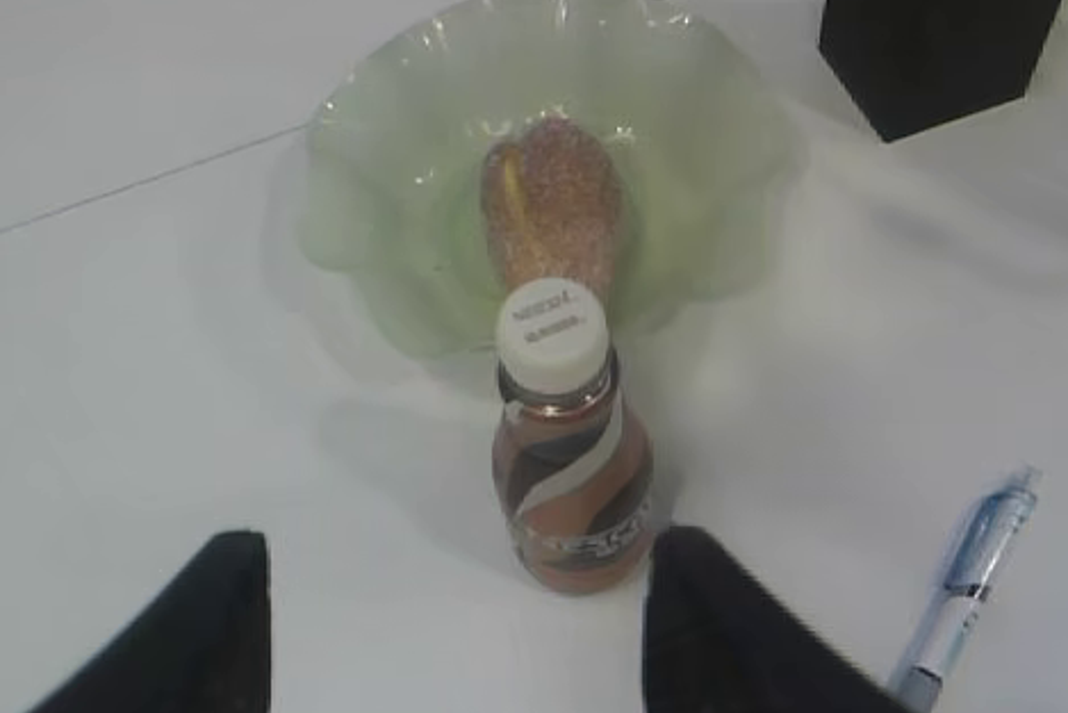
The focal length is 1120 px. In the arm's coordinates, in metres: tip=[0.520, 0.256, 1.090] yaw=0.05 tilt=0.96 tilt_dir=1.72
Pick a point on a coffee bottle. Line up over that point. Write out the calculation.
Coffee bottle: pixel (570, 479)
Where the gripper would land: below the picture
Gap right in the picture ≈ 0.009 m
Gap up in the picture ≈ 0.117 m
Picture right, in the arm's axes = (cos(yaw), sin(yaw)) = (cos(0.05), sin(0.05)) = (0.999, 0.050)
Picture up, in the arm's axes = (-sin(yaw), cos(yaw)) = (-0.050, 0.999)
Move = gap right × picture right + gap up × picture up = 0.009 × (0.999, 0.050) + 0.117 × (-0.050, 0.999) = (0.003, 0.117) m
Target = tip + move = (0.520, 0.256) + (0.003, 0.117) = (0.523, 0.373) m
Length of the move = √(0.003² + 0.117²) = 0.117 m
Lined up to begin with (within 0.02 m)? 0.117 ≥ 0.02, so no
